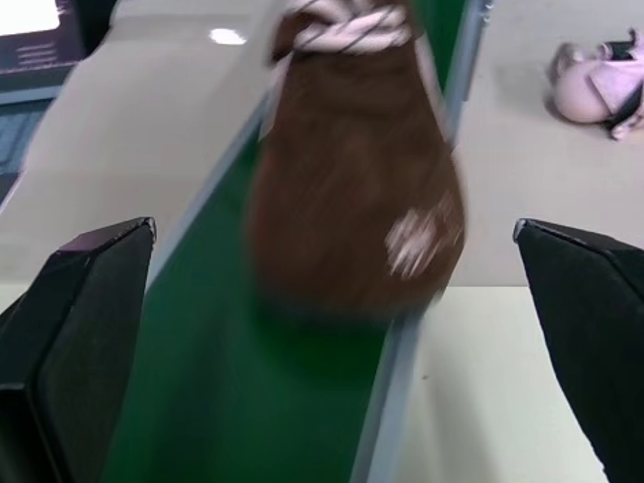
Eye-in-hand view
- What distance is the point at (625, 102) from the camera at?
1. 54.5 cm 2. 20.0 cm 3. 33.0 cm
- 3.
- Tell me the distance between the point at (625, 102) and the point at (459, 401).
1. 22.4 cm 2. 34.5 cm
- 1.
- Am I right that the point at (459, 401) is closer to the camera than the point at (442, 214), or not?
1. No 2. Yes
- 1.
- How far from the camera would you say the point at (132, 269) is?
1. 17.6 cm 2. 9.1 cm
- 2.
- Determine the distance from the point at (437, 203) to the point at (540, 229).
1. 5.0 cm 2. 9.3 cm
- 1.
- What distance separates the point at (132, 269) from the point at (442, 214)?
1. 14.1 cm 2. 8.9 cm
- 2.
